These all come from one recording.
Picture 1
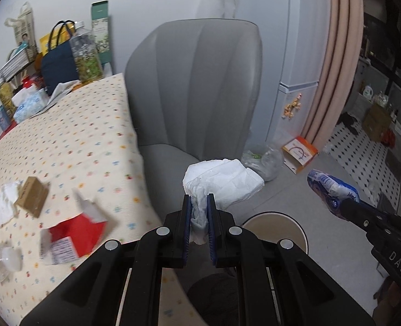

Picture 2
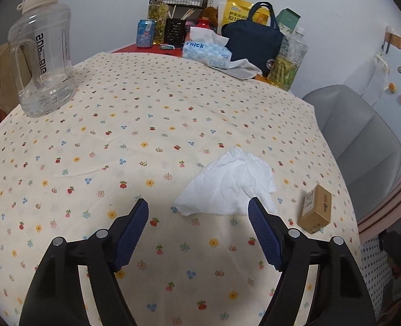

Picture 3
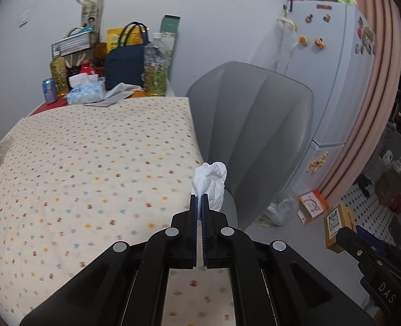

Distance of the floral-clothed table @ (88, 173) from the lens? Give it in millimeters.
~242 mm
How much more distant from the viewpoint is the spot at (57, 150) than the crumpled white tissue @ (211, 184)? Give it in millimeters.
~124 mm
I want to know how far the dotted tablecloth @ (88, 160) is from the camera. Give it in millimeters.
~265 mm
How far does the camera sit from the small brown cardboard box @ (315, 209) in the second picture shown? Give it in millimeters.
~136 mm
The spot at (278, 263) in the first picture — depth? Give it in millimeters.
~59 mm
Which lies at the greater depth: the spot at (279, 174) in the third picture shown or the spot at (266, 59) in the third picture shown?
the spot at (266, 59) in the third picture shown
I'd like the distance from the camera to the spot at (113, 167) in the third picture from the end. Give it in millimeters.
~187 mm
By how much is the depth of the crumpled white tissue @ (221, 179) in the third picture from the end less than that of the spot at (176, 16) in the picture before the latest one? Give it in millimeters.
392 mm
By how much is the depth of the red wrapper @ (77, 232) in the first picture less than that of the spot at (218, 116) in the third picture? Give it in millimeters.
478 mm
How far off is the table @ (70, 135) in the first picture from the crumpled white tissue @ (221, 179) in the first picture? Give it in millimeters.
~284 mm
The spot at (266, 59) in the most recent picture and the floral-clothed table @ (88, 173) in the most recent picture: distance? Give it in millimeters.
~1135 mm
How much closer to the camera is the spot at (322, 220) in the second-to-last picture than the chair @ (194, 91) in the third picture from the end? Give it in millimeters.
335 mm
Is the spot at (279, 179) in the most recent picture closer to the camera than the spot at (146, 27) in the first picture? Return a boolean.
true
